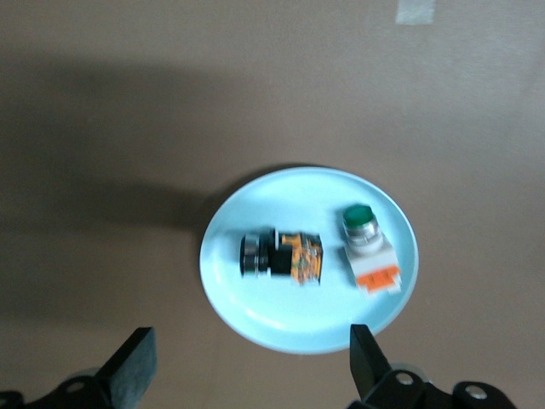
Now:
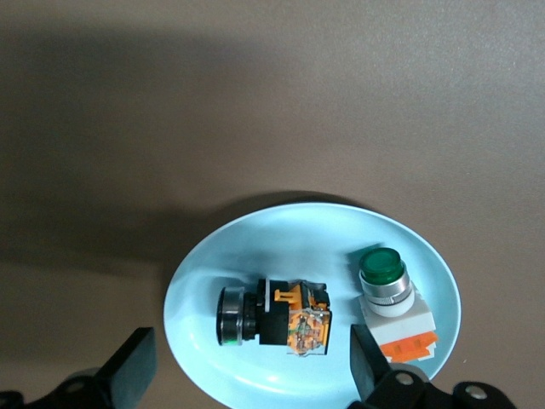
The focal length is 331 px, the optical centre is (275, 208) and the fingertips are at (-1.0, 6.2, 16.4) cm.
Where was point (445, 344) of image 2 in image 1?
[407, 279]
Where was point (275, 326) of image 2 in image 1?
[282, 261]
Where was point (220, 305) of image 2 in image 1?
[242, 246]
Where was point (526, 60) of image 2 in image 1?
[451, 73]
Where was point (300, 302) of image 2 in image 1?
[300, 243]
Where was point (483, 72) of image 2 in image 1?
[423, 80]
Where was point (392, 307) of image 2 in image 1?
[366, 246]
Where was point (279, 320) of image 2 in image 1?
[285, 257]
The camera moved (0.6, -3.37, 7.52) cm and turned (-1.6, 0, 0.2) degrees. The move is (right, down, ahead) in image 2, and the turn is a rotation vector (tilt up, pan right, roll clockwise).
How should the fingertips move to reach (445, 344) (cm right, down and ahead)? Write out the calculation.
Match in image 1: (407, 279)
Lens distortion: small
With the camera's turn undone = (407, 279) rotated by (1.6, 0, -0.2) degrees = (406, 269)
Disparity in y = 269 - 344 = -75 px
Pixels from centre = 269 - 208 = 61 px
Depth = (focal length * move down - pixels from centre * move ahead) / disparity = (331 * (-3.37) - 61 * 7.52) / (-75) = (-1115.47 - 458.72) / (-75) = -1574.19 / (-75) = 21.0 cm
Right of the camera: about 10.9 cm
Down from the camera: about 8.8 cm
From the fingertips = (right, down, depth) - fingertips = (10.9, 8.8, 21.0) - (-1.0, 6.2, 16.4) = (11.9, 2.6, 4.6) cm
Would closing now pinch that exact spot? no
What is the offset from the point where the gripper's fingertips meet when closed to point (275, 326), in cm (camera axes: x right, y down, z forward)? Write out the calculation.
Match in image 1: (282, 261)
Lens distortion: small
With the camera's turn undone = (282, 261) rotated by (1.6, 0, -0.2) degrees = (282, 252)
Disparity in y = 252 - 326 = -74 px
Pixels from centre = 252 - 208 = 44 px
Depth = (focal length * move down - pixels from centre * move ahead) / disparity = (331 * (-3.37) - 44 * 7.52) / (-74) = (-1115.47 - 330.88) / (-74) = -1446.35 / (-74) = 19.5 cm
Right of the camera = (x - centre x) * depth / focal length = (275 - 275) * 19.5 / 331 = 0.0 cm
Down from the camera = (y - centre y) * depth / focal length = (326 - 208) * 19.5 / 331 = 7.0 cm
From the fingertips = (right, down, depth) - fingertips = (0.0, 7.0, 19.5) - (-1.0, 6.2, 16.4) = (1.0, 0.8, 3.1) cm
Would closing now pinch that exact spot? no
